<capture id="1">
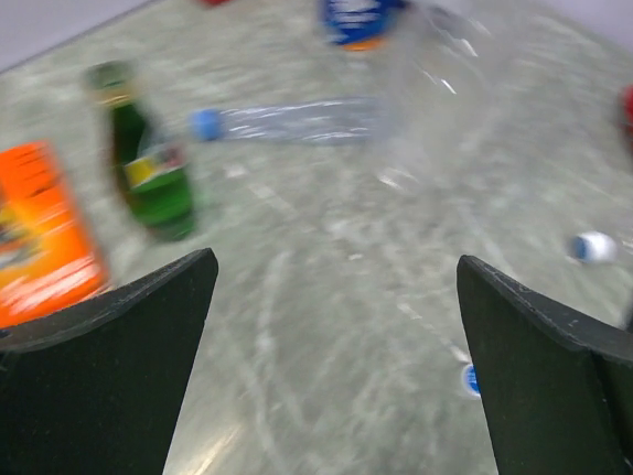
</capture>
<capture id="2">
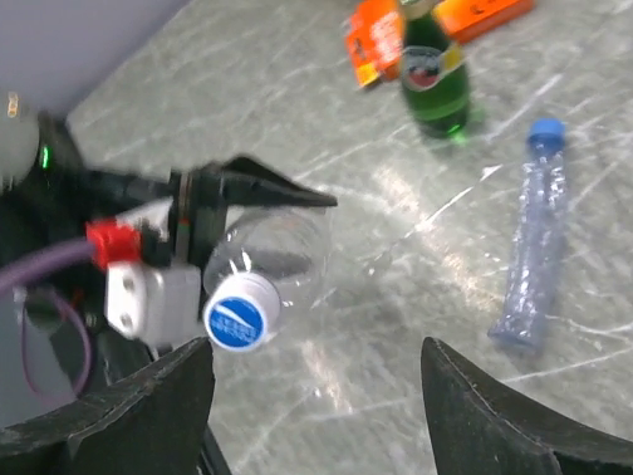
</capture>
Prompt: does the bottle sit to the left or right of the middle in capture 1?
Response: Left

